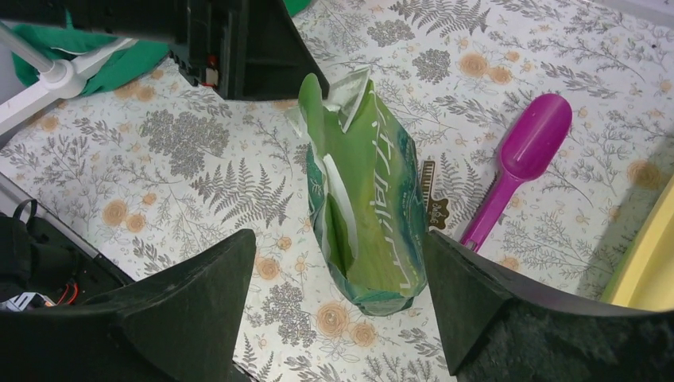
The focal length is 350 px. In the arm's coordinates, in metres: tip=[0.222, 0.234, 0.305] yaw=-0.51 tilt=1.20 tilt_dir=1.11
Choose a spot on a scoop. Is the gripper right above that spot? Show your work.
Scoop: pixel (539, 131)
Where the gripper would land: (372, 285)
Error right in the image: about 0.207 m
Error up in the image: about 0.172 m
Image right, in the arm's axes = (cos(yaw), sin(yaw)) = (cos(-0.51), sin(-0.51)) = (0.873, -0.488)
Image up, in the arm's axes = (-sin(yaw), cos(yaw)) = (0.488, 0.873)
Move = error right * image right + error up * image up = 0.207 * (0.873, -0.488) + 0.172 * (0.488, 0.873) = (0.265, 0.049) m
Target = tip + move = (0.222, 0.234) + (0.265, 0.049) = (0.487, 0.283) m
Distance to move = sqrt(0.265^2 + 0.049^2) = 0.269 m
Lined up (within 0.02 m)? 0.269 >= 0.02, so no
